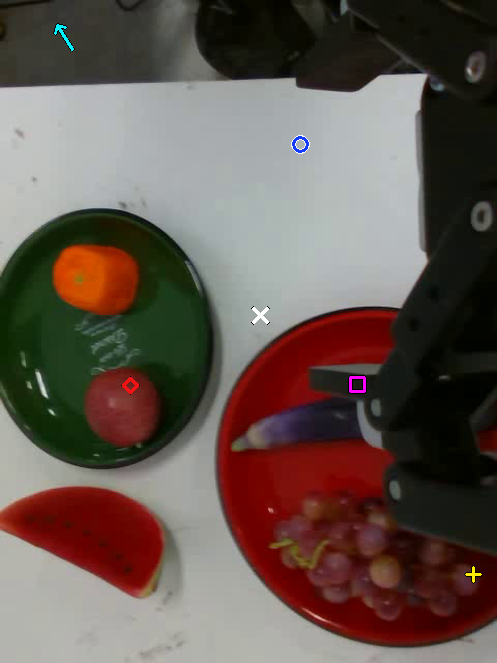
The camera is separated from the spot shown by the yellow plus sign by 43.0 centimeters.
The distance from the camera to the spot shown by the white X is 52.2 centimeters.
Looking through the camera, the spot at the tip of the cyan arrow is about 128.5 centimeters away.
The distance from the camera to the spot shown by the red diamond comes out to 51.3 centimeters.
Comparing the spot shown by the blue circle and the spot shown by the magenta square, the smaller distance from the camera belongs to the spot shown by the magenta square.
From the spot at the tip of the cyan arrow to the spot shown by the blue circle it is 100.5 centimeters.
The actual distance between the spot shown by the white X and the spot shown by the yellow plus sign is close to 24.7 centimeters.
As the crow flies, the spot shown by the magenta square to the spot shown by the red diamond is 38.8 centimeters.
